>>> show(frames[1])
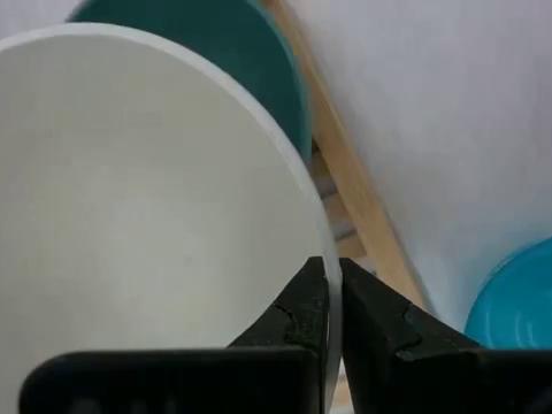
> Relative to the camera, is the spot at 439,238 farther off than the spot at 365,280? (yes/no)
Yes.
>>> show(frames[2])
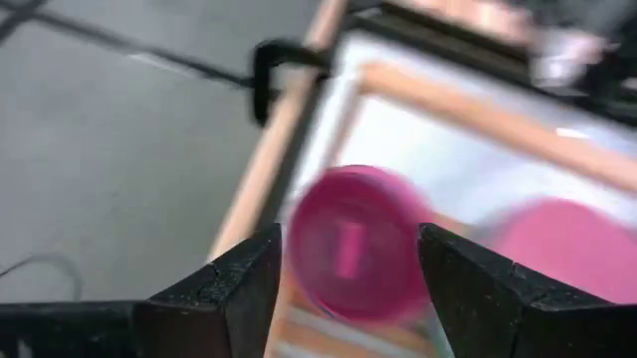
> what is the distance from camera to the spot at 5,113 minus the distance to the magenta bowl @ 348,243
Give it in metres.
0.979 m.
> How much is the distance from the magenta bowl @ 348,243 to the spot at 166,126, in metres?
1.247 m.
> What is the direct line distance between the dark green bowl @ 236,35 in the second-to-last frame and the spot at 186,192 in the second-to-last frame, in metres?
0.100 m.
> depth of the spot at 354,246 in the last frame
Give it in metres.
0.221 m.
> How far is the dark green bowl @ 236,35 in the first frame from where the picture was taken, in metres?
0.189 m.
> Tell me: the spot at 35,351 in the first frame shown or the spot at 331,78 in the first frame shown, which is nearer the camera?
The spot at 35,351 in the first frame shown.
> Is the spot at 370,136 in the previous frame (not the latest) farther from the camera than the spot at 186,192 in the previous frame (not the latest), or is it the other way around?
The spot at 370,136 in the previous frame (not the latest).
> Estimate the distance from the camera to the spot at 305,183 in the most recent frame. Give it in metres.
0.318 m.
